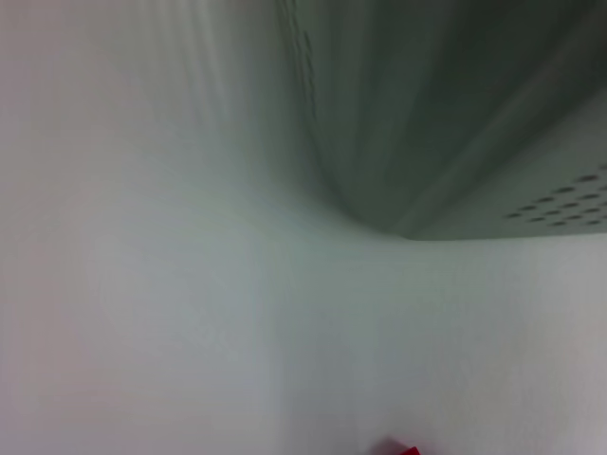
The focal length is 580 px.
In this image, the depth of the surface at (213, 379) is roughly 7.9 in.
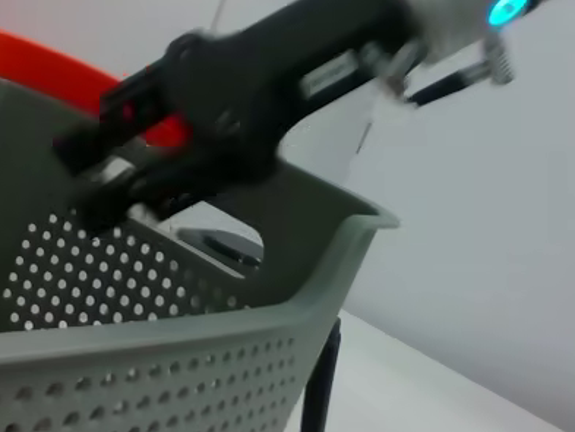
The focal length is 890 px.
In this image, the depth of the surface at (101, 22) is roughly 22.8 in.
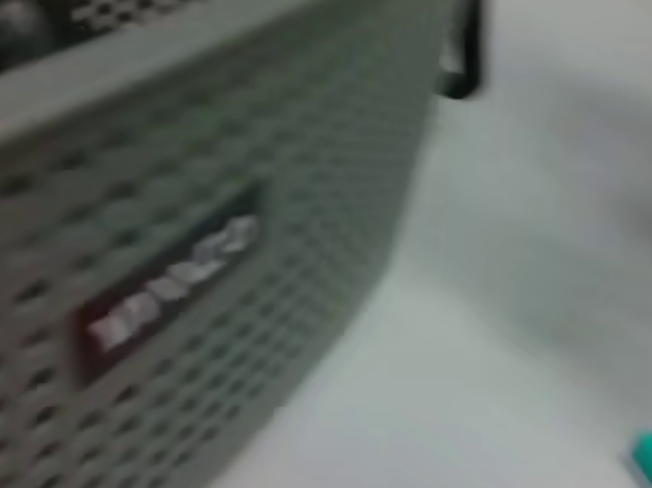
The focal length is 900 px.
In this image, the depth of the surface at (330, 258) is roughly 10.1 in.
